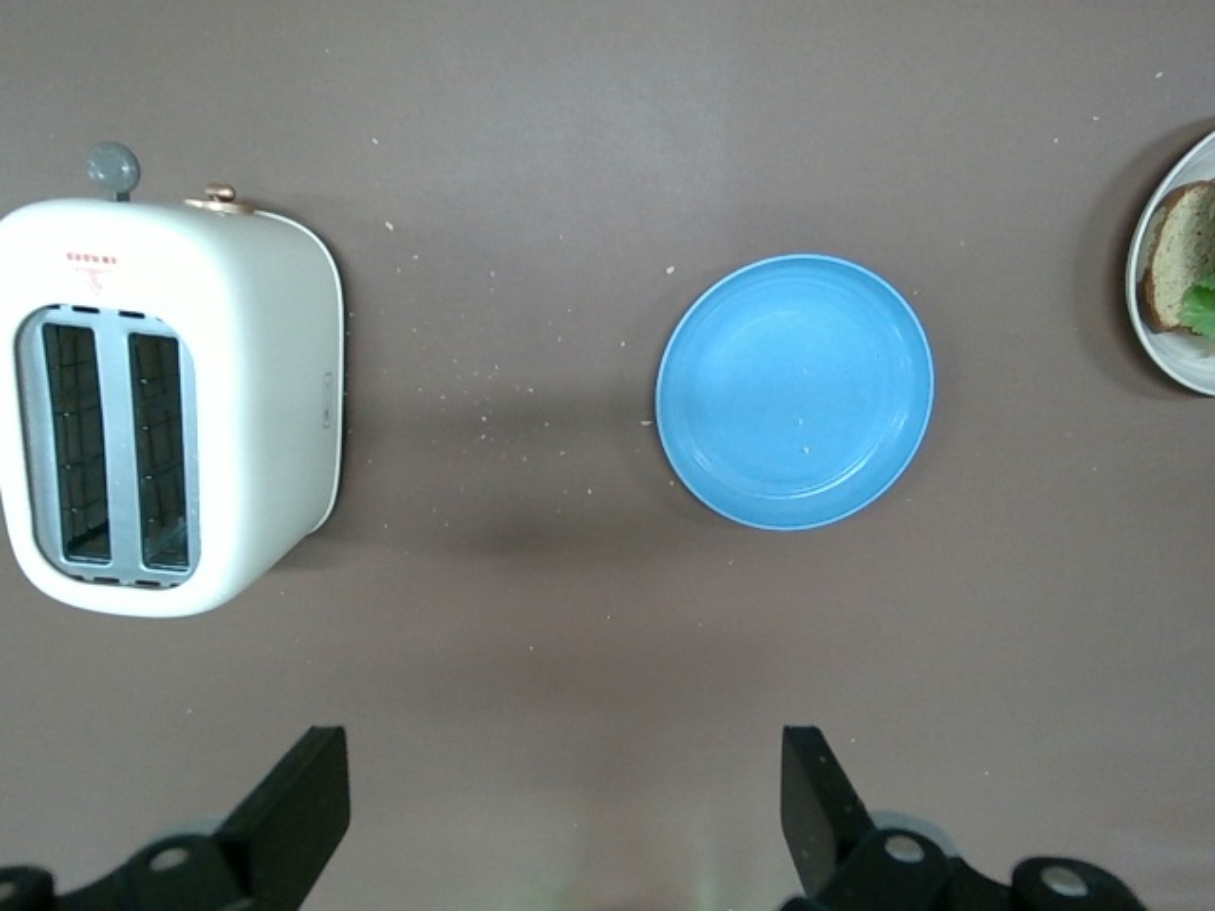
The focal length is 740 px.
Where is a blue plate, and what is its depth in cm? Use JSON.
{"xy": [796, 390], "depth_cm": 53.8}
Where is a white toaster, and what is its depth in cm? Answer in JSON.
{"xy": [164, 378], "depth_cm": 40.5}
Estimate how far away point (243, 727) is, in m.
0.610
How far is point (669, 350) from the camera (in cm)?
51.4
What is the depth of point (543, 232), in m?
0.510
